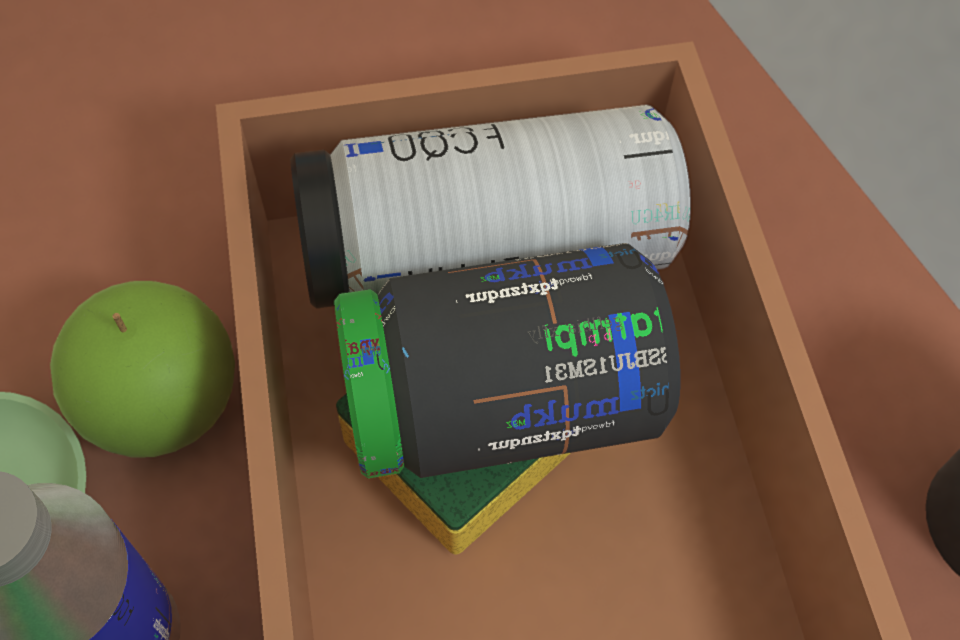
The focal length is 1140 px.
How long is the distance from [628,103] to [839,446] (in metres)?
0.182

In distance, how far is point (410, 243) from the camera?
0.408m

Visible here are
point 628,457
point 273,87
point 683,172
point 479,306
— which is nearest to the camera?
point 479,306

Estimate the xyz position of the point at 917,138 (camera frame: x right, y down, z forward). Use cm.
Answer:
(52.2, -21.7, 135.8)

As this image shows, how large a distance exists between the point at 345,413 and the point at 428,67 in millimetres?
212

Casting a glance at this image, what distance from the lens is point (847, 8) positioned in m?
1.460

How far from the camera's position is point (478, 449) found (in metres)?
0.381

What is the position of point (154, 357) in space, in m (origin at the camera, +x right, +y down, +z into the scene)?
(-0.120, 0.014, 0.419)

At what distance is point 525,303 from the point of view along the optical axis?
377 mm

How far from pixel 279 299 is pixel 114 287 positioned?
79 mm

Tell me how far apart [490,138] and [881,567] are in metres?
0.201

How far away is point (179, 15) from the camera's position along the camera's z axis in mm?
585

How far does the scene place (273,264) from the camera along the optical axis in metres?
0.508

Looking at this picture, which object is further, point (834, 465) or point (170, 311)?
point (170, 311)

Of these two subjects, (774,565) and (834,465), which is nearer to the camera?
(834,465)

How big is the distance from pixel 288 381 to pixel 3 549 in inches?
7.02

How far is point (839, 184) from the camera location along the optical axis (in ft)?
1.762

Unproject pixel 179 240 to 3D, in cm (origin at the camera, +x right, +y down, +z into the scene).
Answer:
(-13.7, -3.6, 51.7)

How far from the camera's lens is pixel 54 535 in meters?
0.332

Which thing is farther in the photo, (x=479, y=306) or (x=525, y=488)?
(x=525, y=488)

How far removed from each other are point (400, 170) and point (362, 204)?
1.9 centimetres

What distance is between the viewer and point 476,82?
1.534ft

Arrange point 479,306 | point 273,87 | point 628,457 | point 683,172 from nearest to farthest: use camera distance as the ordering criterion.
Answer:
point 479,306, point 683,172, point 628,457, point 273,87
